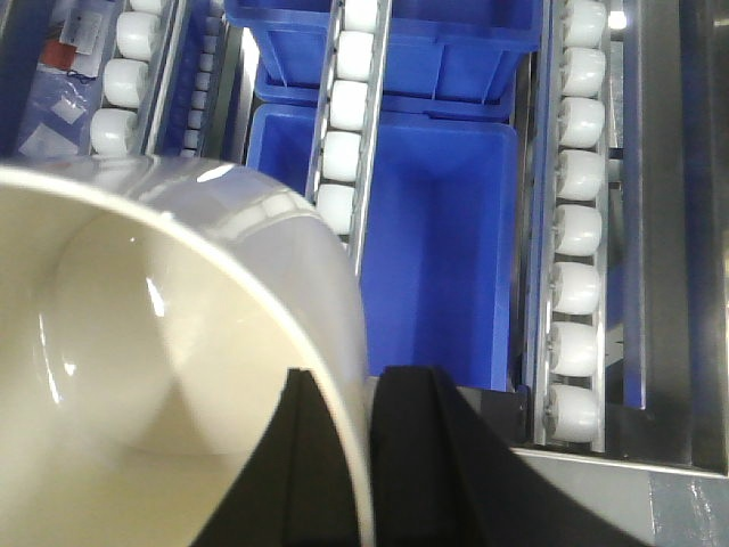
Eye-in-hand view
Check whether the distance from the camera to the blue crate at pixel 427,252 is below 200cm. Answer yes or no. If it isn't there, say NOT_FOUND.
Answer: Yes
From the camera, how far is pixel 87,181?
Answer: 9cm
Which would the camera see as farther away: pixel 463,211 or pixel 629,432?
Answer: Pixel 463,211
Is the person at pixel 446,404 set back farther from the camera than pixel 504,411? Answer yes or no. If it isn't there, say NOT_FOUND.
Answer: NOT_FOUND
